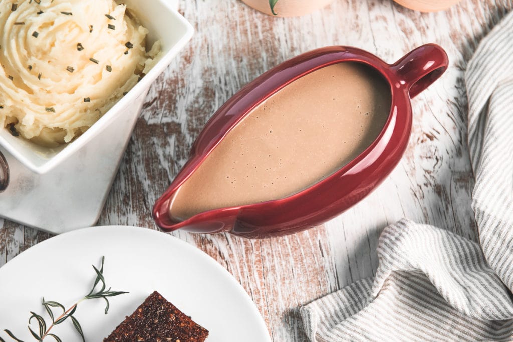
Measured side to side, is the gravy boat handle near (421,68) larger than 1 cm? Yep
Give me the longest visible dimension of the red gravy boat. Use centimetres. 20.1 cm
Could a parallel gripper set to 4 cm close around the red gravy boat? Nope
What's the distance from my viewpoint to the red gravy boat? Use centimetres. 45.0 cm
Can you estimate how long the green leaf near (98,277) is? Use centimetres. 2.7 cm
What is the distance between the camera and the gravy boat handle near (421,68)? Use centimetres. 45.8 cm
